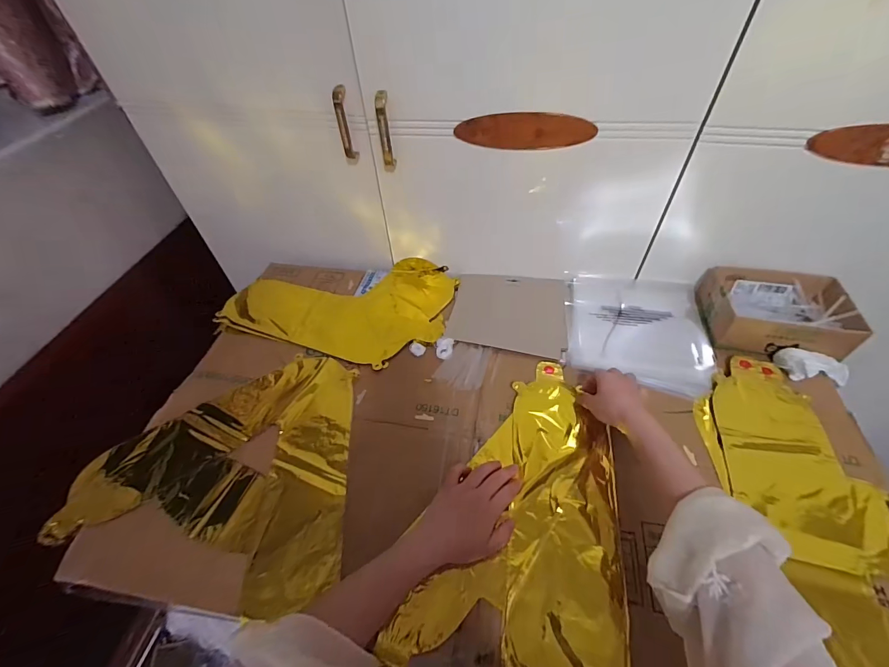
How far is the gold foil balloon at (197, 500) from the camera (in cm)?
52.9
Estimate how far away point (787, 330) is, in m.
0.59
